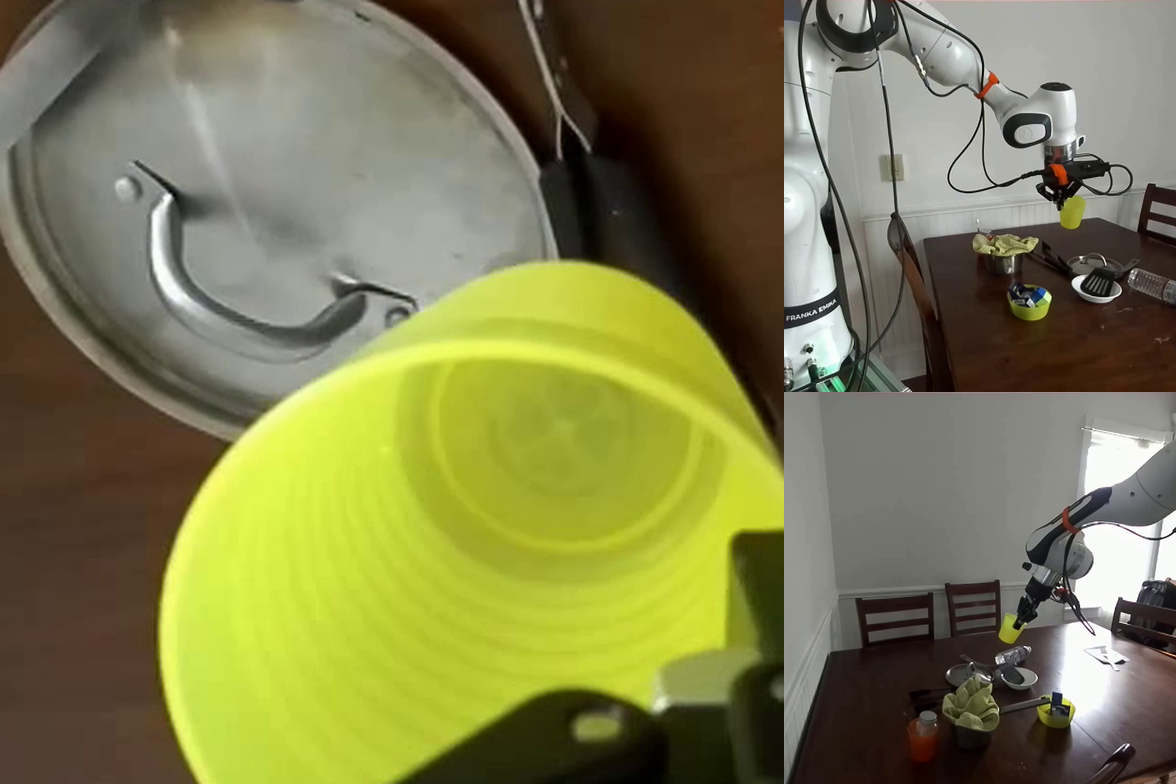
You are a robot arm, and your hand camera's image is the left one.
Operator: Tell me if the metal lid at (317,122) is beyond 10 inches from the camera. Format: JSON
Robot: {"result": true}
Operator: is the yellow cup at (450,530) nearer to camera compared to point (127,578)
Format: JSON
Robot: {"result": true}
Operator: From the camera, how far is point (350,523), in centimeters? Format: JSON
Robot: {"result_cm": 21.1}
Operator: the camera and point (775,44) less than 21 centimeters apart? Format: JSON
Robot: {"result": false}
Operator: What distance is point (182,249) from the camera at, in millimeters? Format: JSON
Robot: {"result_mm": 451}
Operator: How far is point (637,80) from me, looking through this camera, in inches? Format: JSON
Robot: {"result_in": 16.1}
